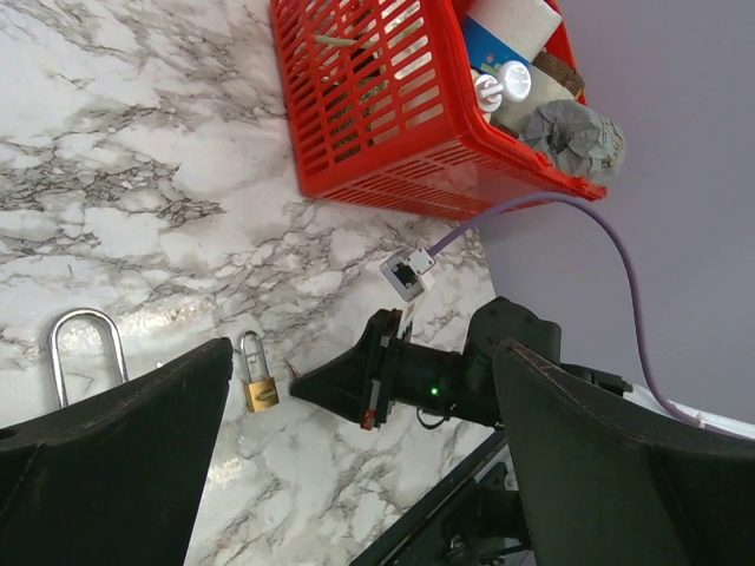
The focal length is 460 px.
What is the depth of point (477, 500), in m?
0.657
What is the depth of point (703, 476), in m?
0.052
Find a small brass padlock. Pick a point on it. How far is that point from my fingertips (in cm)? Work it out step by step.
Where the fingertips would meet: at (360, 347), depth ≈ 14.9 cm
Small brass padlock: at (261, 392), depth ≈ 42.4 cm
Ahead = object depth - fingertip depth = 42.4 - 14.9 = 27.5 cm
Right of the fingertips ≈ -10.3 cm
Down from the fingertips ≈ 7.6 cm
Total distance = √(ahead² + right² + down²) = √(27.5² + (-10.3)² + 7.6²) = 30.3 cm
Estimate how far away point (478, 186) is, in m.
0.567
